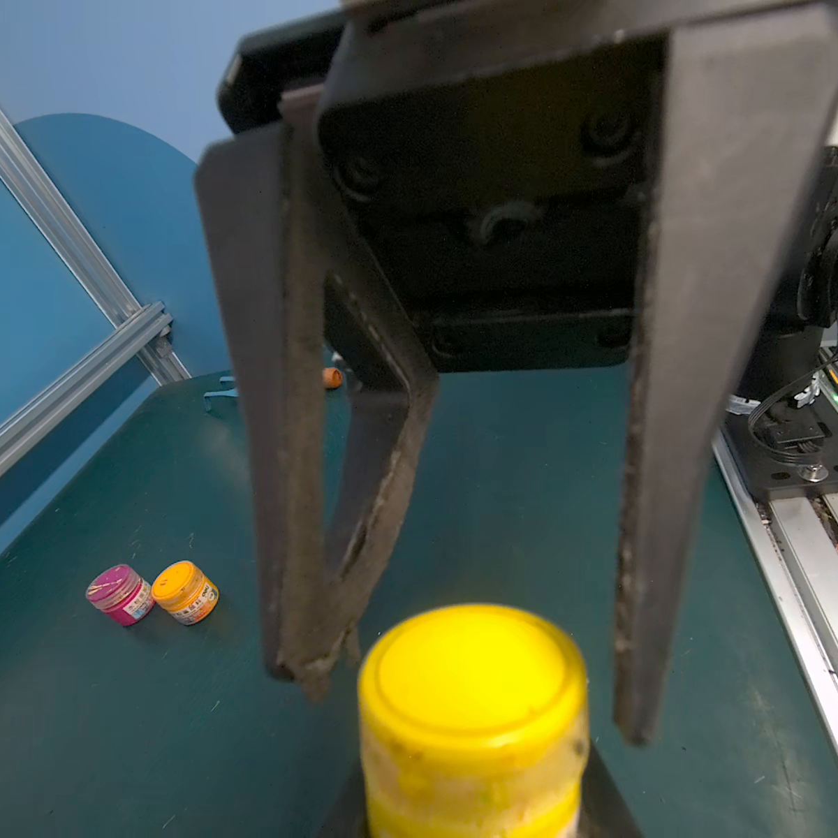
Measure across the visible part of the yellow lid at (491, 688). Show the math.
True span ≈ 3.2 cm
Opposite edges: (360, 680), (586, 694)
Apparent span = √((586 - 360)² + (694 - 680)²) = 226 px
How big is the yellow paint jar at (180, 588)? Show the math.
True span ≈ 4.3 cm
Opposite edges: (163, 571), (207, 615)
Apparent span = √((207 - 163)² + (615 - 571)²) = 62 px
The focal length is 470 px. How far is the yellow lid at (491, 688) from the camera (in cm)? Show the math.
Depth = focal length × true span / apparent span = 470 × 3.2 / 226 = 6.7 cm
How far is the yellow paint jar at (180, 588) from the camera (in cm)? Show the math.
Depth = focal length × true span / apparent span = 470 × 4.3 / 62 = 32.6 cm
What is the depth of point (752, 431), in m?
0.320
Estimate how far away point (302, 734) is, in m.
0.266
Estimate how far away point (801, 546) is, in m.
0.275
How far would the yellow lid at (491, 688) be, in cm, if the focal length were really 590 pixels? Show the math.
Depth = focal length × true span / apparent span = 590 × 3.2 / 226 = 8.4 cm
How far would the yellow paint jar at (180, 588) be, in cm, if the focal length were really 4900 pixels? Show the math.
Depth = focal length × true span / apparent span = 4900 × 4.3 / 62 = 339.8 cm
